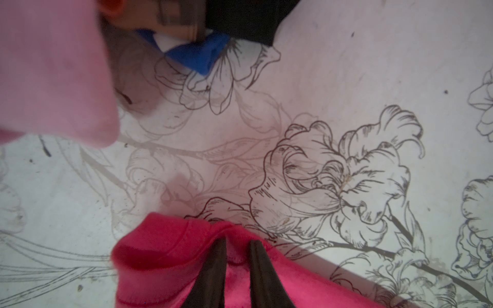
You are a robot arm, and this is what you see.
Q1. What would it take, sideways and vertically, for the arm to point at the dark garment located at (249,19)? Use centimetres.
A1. In the plane normal to the approach direction, the tool must move to align with the dark garment located at (249,19) by 0.4 cm to the right and 10.0 cm up.

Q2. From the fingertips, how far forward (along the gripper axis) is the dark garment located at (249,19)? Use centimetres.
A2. The forward distance from the fingertips along the gripper's pointing direction to the dark garment located at (249,19) is 2.0 cm.

